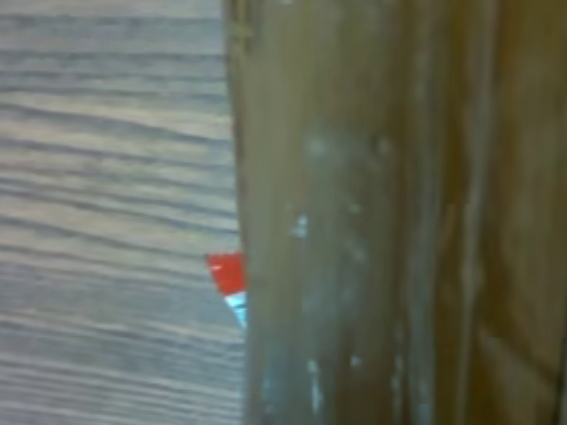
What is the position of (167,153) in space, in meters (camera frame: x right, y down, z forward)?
(-0.027, -0.015, 0.173)

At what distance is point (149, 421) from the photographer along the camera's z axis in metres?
0.230

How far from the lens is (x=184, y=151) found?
17.2cm

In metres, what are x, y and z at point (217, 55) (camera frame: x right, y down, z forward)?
(-0.014, -0.035, 0.156)

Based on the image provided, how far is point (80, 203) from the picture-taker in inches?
7.43

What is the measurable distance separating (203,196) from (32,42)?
52 mm

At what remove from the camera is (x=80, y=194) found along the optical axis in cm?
18.7

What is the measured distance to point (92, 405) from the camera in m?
0.232

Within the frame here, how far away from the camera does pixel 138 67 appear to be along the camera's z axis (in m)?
0.163

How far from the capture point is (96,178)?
0.600 feet

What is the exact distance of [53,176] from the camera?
0.186 m

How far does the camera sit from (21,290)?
211 mm

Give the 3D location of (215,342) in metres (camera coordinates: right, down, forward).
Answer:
(-0.018, 0.037, 0.205)

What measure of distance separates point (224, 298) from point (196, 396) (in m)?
0.042
